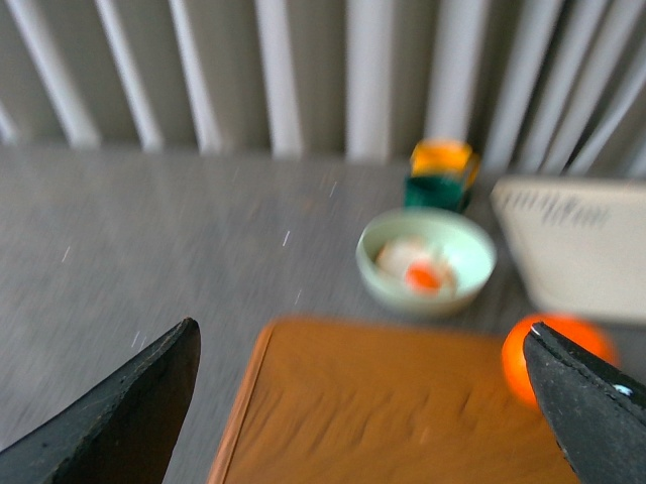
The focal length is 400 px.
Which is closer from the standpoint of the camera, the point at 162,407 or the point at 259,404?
the point at 162,407

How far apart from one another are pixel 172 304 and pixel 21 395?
0.142 m

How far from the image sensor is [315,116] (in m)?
0.670

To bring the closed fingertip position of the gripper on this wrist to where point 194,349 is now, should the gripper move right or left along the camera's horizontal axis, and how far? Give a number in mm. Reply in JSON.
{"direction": "left", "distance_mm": 39}

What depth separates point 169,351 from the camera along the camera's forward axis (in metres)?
0.083

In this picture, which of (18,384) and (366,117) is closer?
(18,384)

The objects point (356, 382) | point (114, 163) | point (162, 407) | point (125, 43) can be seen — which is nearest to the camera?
point (162, 407)

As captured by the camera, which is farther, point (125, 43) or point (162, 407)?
point (125, 43)

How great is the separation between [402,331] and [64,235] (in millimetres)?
446

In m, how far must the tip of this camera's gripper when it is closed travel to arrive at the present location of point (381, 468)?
0.215

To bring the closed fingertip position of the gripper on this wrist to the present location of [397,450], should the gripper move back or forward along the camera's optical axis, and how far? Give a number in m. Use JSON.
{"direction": "forward", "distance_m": 0.179}

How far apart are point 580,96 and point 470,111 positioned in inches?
5.84

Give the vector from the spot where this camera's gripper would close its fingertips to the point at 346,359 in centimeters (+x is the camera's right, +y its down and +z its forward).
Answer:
(1.2, 7.3, 24.0)

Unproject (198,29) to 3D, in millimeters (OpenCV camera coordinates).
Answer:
(-176, -311, 569)

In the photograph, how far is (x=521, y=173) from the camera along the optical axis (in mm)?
631

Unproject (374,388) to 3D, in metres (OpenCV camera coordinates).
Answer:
(0.042, 0.111, 0.318)

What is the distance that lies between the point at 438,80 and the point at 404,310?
38.0cm

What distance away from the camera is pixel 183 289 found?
0.432 metres

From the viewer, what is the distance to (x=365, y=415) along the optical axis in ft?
0.988

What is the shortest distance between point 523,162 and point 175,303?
57.4cm

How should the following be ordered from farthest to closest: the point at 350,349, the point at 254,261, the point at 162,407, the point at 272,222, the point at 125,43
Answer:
the point at 125,43 → the point at 272,222 → the point at 254,261 → the point at 350,349 → the point at 162,407

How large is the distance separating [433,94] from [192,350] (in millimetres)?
615

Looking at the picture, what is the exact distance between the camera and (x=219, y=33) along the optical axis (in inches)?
23.41

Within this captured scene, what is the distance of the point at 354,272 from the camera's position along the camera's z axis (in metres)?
0.444

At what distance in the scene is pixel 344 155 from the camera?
0.717 metres

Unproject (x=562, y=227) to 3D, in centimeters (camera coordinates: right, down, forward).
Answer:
(30.8, -2.7, 51.2)

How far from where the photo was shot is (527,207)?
0.550 metres
